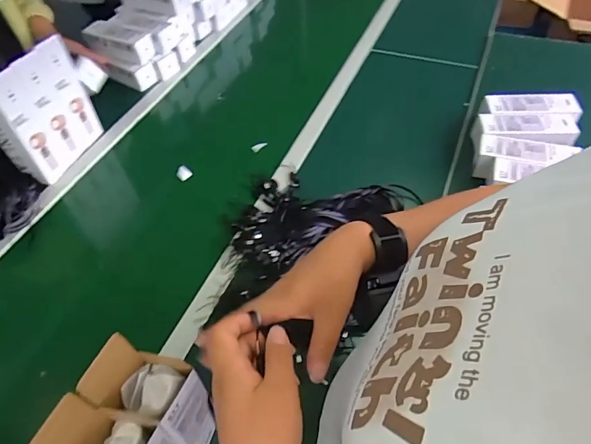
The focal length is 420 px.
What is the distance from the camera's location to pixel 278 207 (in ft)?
2.664

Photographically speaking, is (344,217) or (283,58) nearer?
(344,217)

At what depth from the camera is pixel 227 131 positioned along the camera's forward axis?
1547 millimetres

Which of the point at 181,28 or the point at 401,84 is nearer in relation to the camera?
the point at 181,28

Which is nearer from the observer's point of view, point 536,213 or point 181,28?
point 536,213

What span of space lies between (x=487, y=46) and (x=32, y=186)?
4.015 feet

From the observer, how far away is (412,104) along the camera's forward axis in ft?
4.659

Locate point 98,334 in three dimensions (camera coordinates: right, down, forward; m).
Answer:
(-0.482, 0.276, 0.999)

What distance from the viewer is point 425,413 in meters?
0.199

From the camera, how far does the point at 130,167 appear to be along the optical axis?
1.337 m

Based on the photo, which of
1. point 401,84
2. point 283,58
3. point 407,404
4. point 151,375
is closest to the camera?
point 407,404

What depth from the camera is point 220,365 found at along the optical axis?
0.946ft

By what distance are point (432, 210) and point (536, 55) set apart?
1252 millimetres

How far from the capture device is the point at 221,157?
1577 millimetres

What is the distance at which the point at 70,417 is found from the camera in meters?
0.372

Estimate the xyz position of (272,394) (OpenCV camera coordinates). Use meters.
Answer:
(-0.015, 0.112, 0.269)

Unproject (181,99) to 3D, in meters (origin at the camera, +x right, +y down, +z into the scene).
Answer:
(-0.365, -0.393, 1.327)

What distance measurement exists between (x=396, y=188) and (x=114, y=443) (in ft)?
2.126

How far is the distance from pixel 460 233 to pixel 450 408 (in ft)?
0.381

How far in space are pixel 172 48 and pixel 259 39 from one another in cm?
51.4

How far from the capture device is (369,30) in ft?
4.214

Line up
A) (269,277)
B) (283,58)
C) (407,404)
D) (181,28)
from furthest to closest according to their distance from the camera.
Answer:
1. (283,58)
2. (181,28)
3. (269,277)
4. (407,404)

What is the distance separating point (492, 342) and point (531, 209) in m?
0.087
